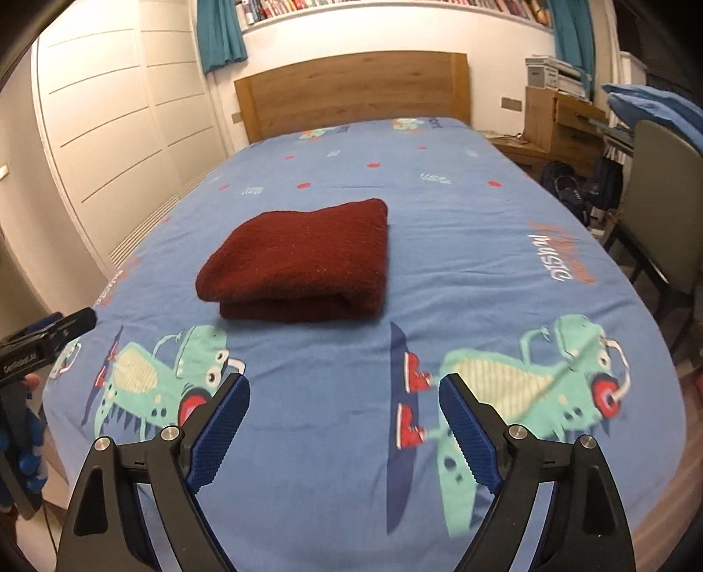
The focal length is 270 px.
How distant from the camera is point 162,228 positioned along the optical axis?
2.395 ft

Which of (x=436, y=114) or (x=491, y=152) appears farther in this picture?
(x=436, y=114)

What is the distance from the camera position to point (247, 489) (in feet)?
0.702

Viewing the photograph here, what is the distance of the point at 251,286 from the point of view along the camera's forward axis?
1.105 feet

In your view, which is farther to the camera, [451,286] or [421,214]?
[421,214]

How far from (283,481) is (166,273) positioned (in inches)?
19.94

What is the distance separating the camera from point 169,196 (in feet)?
4.024

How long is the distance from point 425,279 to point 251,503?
1.191ft

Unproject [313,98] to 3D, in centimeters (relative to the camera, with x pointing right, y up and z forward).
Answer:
(-20.9, 127.9, 137.8)

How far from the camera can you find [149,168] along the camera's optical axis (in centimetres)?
102.7

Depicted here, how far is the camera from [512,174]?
0.679 m

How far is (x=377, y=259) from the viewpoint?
0.371m

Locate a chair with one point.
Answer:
(663, 193)

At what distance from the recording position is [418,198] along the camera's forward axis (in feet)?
1.901

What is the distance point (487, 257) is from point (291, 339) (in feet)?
1.086

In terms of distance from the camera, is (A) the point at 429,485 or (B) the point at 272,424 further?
(B) the point at 272,424

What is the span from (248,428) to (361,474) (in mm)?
132

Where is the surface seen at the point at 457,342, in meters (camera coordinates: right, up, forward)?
(0.134, -0.051, 0.305)

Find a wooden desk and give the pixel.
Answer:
[558,123]
